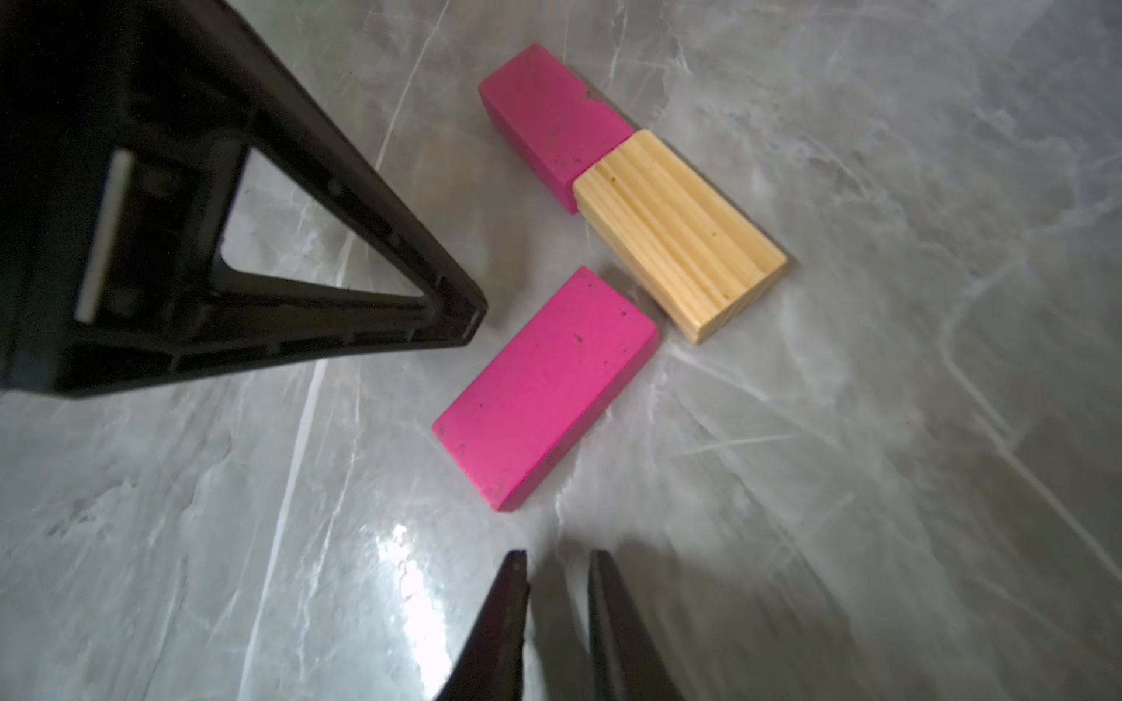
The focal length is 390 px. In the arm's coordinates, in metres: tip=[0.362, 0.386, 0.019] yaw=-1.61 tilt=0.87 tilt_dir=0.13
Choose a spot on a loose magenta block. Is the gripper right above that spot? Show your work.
Loose magenta block: pixel (546, 386)
Where the gripper would land: (565, 571)
Error right in the picture ≈ -0.002 m
Error up in the picture ≈ 0.042 m
Picture right, in the arm's axes = (cos(yaw), sin(yaw)) = (cos(-1.61), sin(-1.61)) = (-0.039, -0.999)
Picture up, in the arm's axes = (-sin(yaw), cos(yaw)) = (0.999, -0.039)
Move = error right · picture right + error up · picture up = -0.002 · (-0.039, -0.999) + 0.042 · (0.999, -0.039) = (0.042, 0.000) m
Goal = tip + move = (0.362, 0.386) + (0.042, 0.000) = (0.404, 0.386) m
Length of the move = √(0.042² + 0.000²) = 0.042 m
Lined up (within 0.02 m)? 0.042 ≥ 0.02, so no
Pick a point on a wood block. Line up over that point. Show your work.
Wood block: pixel (680, 236)
Where the gripper would land: (565, 571)
Error right in the picture ≈ 0.036 m
Error up in the picture ≈ 0.079 m
Picture right, in the arm's axes = (cos(yaw), sin(yaw)) = (cos(-1.61), sin(-1.61)) = (-0.039, -0.999)
Picture up, in the arm's axes = (-sin(yaw), cos(yaw)) = (0.999, -0.039)
Move = error right · picture right + error up · picture up = 0.036 · (-0.039, -0.999) + 0.079 · (0.999, -0.039) = (0.078, -0.039) m
Goal = tip + move = (0.362, 0.386) + (0.078, -0.039) = (0.440, 0.347) m
Length of the move = √(0.078² + (-0.039)²) = 0.087 m
Lined up before moving (within 0.02 m)? 0.087 ≥ 0.02, so no
